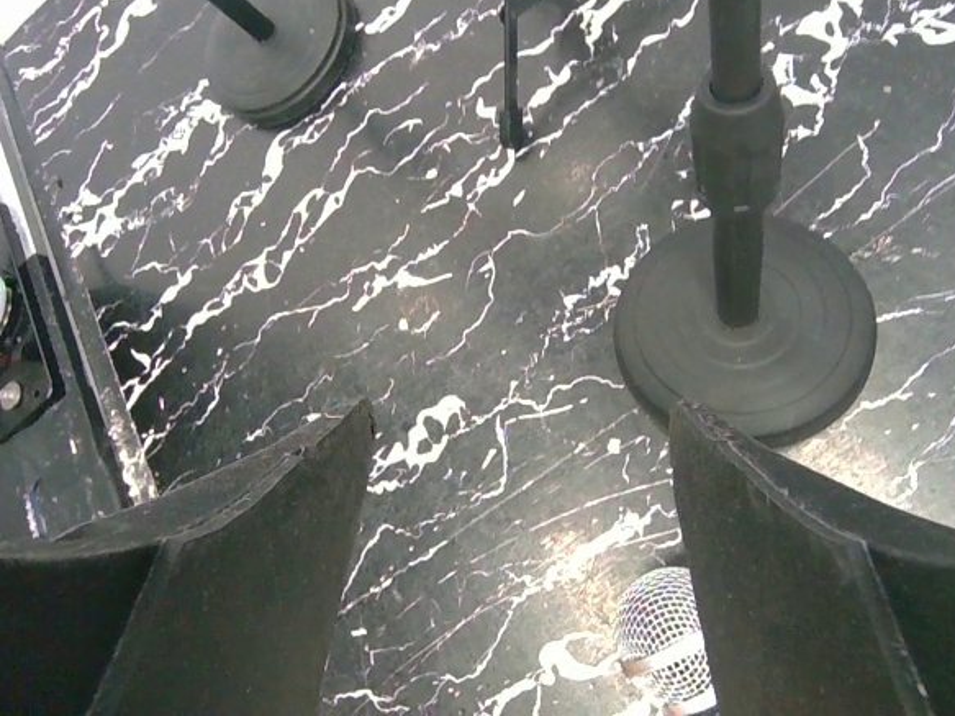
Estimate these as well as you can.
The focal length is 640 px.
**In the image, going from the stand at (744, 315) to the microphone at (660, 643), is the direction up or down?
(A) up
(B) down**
(B) down

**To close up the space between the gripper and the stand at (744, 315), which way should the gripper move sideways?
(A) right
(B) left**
(A) right

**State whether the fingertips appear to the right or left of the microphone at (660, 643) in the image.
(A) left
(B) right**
(A) left

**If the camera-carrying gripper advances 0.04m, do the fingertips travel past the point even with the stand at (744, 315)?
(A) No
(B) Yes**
(A) No

